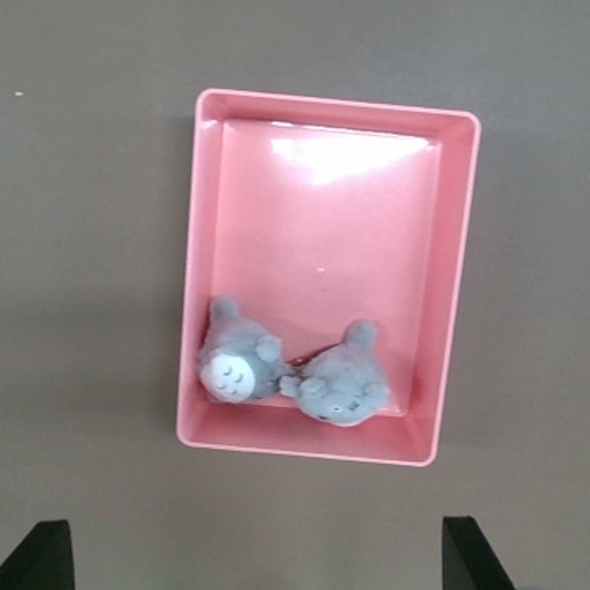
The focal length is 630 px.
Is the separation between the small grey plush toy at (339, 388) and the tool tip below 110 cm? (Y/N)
Y

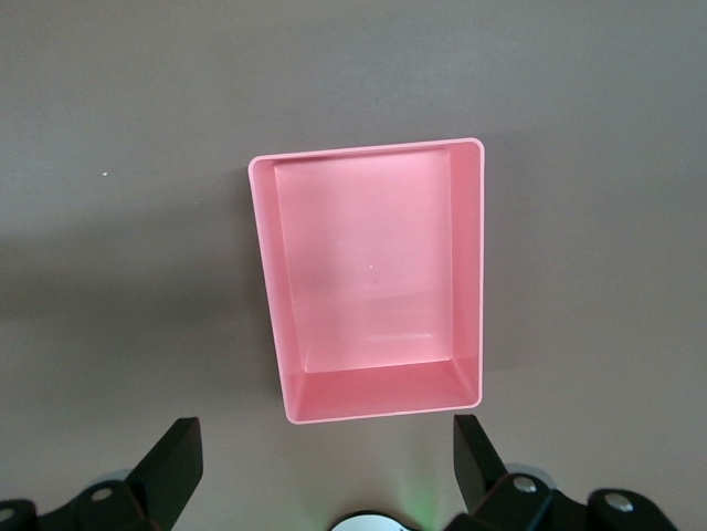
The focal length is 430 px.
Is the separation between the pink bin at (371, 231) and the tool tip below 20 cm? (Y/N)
N

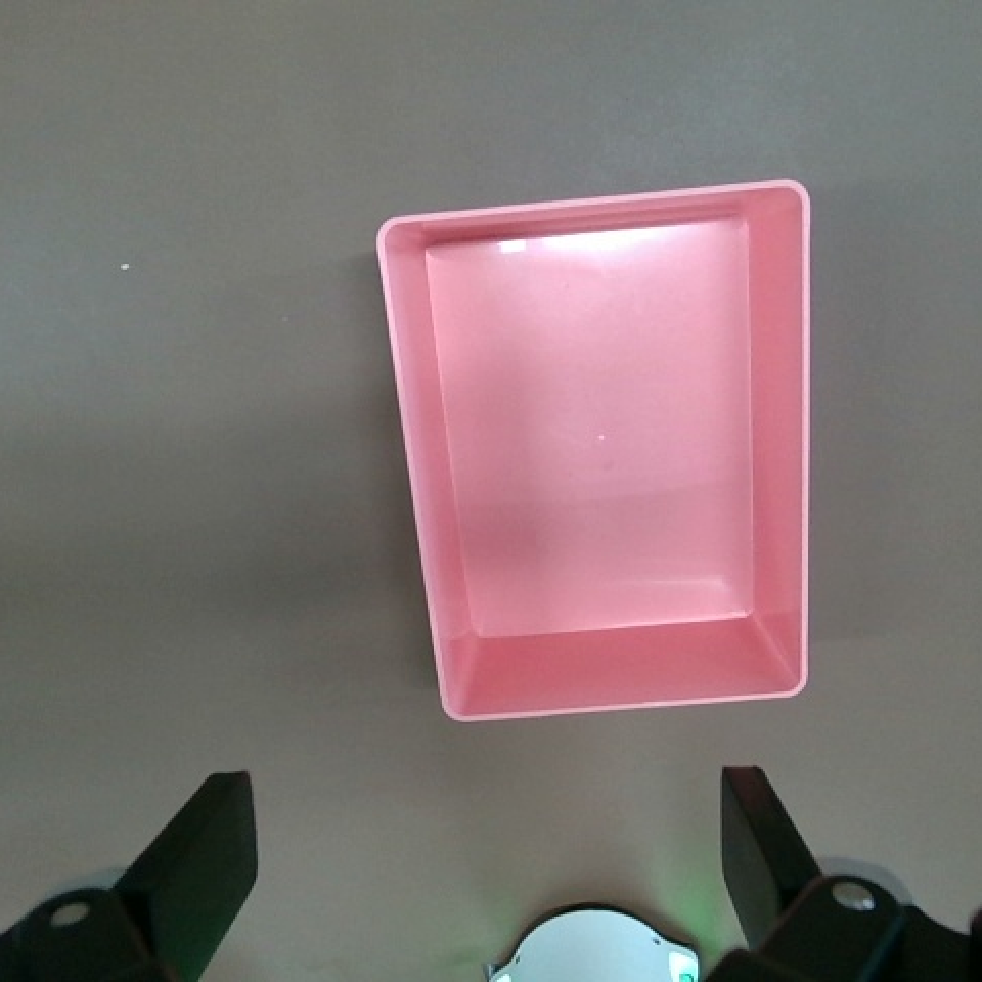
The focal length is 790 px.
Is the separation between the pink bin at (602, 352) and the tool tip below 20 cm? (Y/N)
N

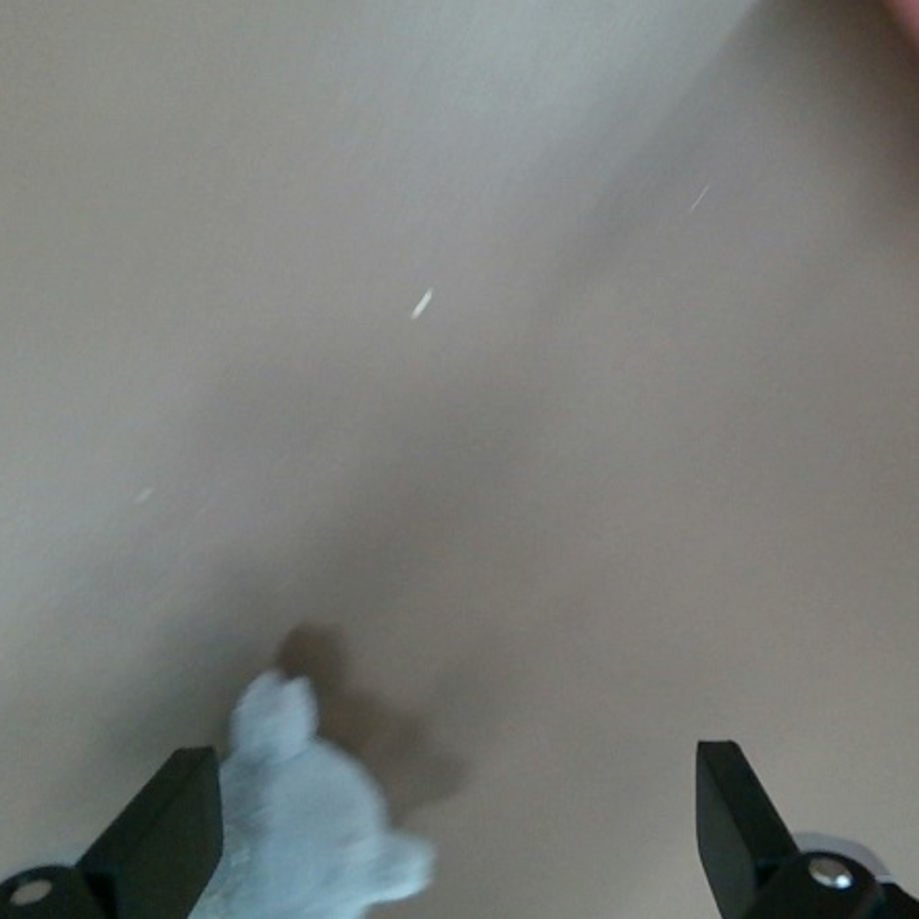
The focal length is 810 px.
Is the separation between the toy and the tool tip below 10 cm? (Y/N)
N

